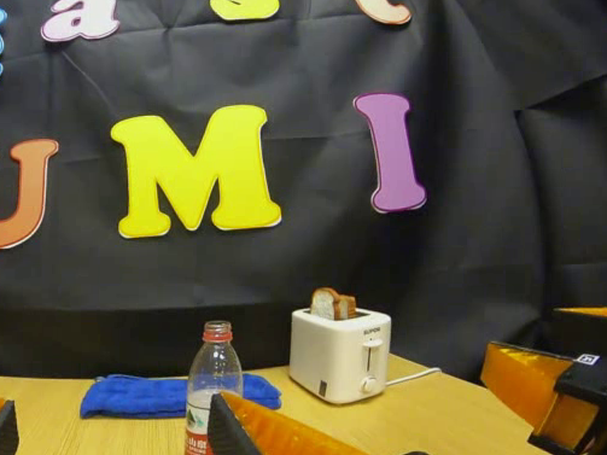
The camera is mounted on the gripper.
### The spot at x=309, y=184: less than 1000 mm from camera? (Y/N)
Y.

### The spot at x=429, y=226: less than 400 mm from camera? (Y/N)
N.

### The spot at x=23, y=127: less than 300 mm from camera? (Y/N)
N.

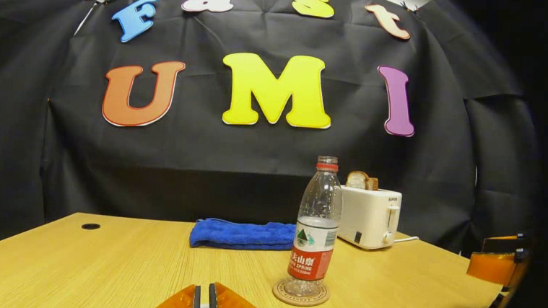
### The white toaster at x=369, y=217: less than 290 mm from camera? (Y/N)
N.

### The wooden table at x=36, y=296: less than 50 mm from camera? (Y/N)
N.

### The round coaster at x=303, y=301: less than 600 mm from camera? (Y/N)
Y.

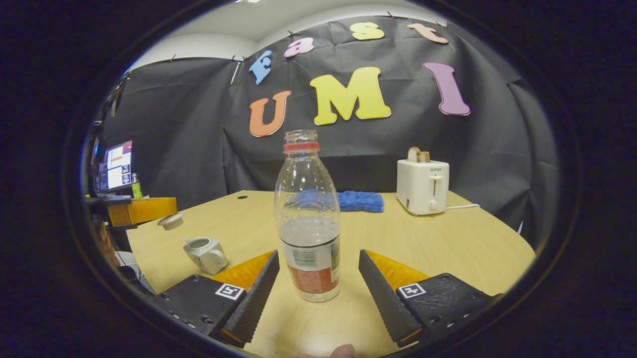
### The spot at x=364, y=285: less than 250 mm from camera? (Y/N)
Y.

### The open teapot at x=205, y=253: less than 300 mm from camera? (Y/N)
Y.

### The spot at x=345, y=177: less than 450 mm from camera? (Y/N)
N.

